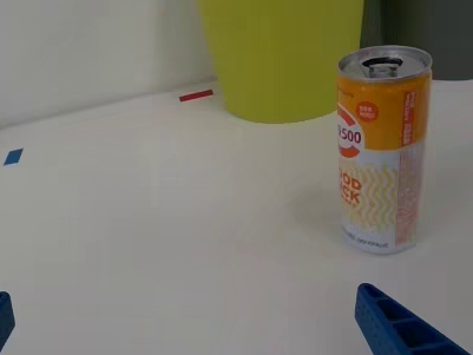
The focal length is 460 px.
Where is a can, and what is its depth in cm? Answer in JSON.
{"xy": [382, 150], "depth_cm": 27.3}
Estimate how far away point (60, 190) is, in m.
0.479
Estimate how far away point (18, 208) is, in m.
0.466
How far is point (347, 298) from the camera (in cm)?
28.9
